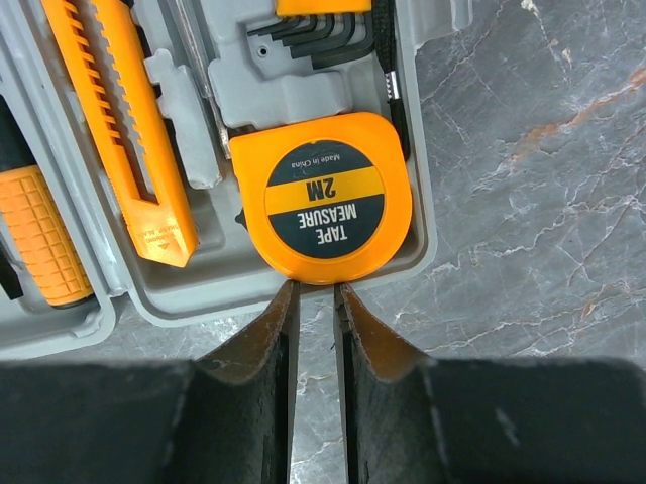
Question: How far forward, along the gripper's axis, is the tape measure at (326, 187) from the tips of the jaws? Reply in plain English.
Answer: The approach-axis offset between the TCP and the tape measure at (326, 187) is 1.9 cm.

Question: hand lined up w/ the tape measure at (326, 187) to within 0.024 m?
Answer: Nope.

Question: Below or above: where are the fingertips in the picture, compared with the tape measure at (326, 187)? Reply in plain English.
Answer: In the picture, the fingertips are below the tape measure at (326, 187).

